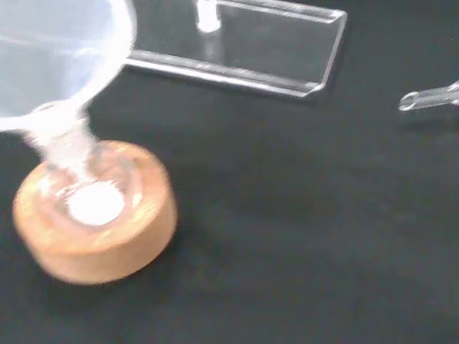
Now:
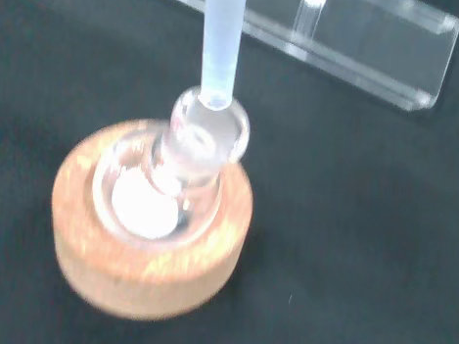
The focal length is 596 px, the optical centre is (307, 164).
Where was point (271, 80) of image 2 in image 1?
[180, 105]
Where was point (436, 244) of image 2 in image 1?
[329, 203]
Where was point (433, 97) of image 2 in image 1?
[320, 83]
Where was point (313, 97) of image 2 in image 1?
[217, 110]
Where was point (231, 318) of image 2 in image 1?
[155, 298]
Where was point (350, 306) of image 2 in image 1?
[254, 268]
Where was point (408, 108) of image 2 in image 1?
[302, 97]
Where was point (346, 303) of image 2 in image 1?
[251, 267]
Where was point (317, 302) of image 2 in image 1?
[226, 271]
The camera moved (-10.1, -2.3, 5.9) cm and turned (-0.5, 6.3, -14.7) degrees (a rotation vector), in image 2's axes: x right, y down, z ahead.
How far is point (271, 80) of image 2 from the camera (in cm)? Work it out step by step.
Same point in image 1: (180, 105)
Lens distortion: small
With the camera's turn undone = (180, 105) rotated by (0.5, -6.3, 14.7) degrees = (131, 58)
Shift in x = 131 - 271 = -140 px
Pixels from centre = 131 - 307 = -176 px
Depth = (focal length * move right - pixels from centre * move ahead) / shift = (596 * (-10.1) - (-176) * 5.9) / (-140) = (-6019.6 - (-1038.4)) / (-140) = -4981.2 / (-140) = 35.6 cm
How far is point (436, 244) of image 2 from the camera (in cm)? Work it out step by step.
Same point in image 1: (329, 203)
Lens distortion: small
With the camera's turn undone = (329, 203) rotated by (0.5, -6.3, 14.7) degrees = (254, 194)
Shift in x = 254 - 436 = -182 px
Pixels from centre = 254 - 307 = -53 px
Depth = (focal length * move right - pixels from centre * move ahead) / shift = (596 * (-10.1) - (-53) * 5.9) / (-182) = (-6019.6 - (-312.7)) / (-182) = -5706.9 / (-182) = 31.4 cm
